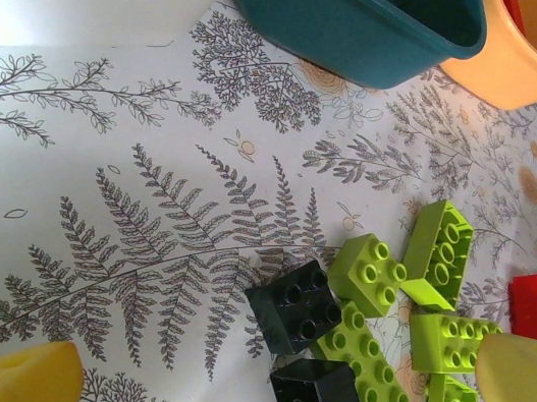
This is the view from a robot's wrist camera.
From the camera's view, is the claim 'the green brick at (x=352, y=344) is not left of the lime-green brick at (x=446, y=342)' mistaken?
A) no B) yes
B) yes

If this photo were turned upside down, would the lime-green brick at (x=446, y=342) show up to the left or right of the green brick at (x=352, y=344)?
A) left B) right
A) left

